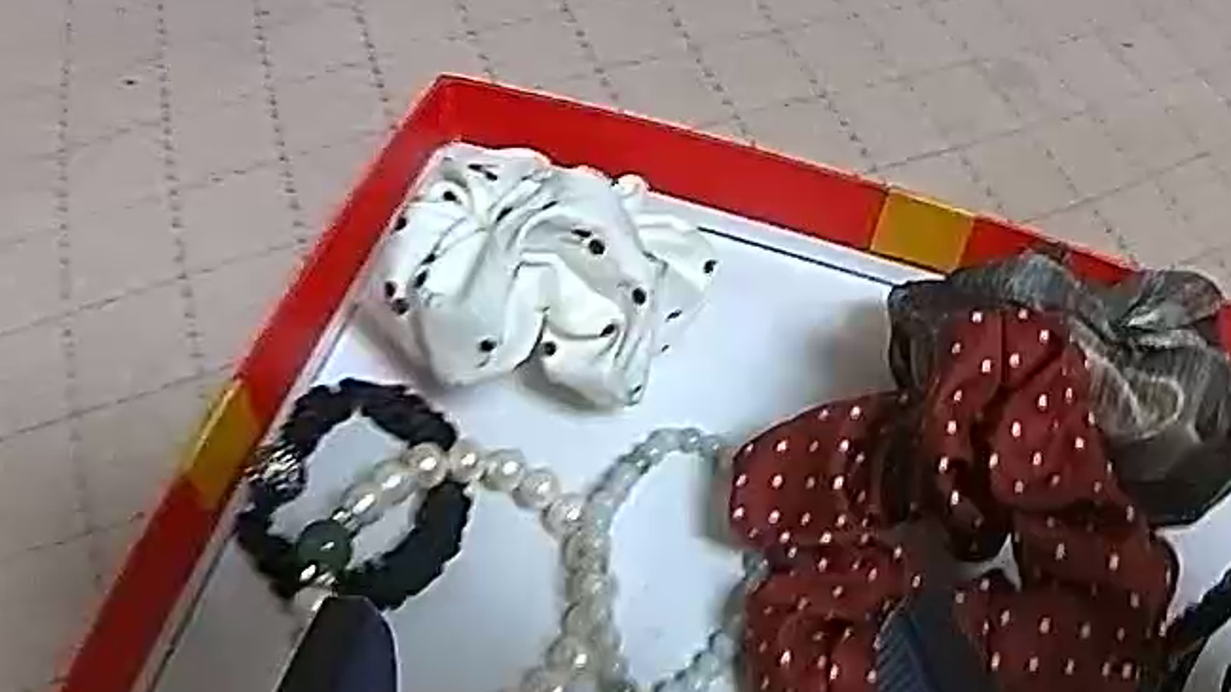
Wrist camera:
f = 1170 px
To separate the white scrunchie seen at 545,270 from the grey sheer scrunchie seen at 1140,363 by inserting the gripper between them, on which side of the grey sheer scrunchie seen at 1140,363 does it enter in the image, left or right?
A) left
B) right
A) left
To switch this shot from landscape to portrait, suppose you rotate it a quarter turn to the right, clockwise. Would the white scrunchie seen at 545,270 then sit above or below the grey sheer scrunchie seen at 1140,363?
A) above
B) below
A) above
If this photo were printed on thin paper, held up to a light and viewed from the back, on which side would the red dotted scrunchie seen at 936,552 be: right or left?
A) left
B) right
A) left
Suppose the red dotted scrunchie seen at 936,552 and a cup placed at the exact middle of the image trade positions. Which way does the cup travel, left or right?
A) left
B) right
B) right
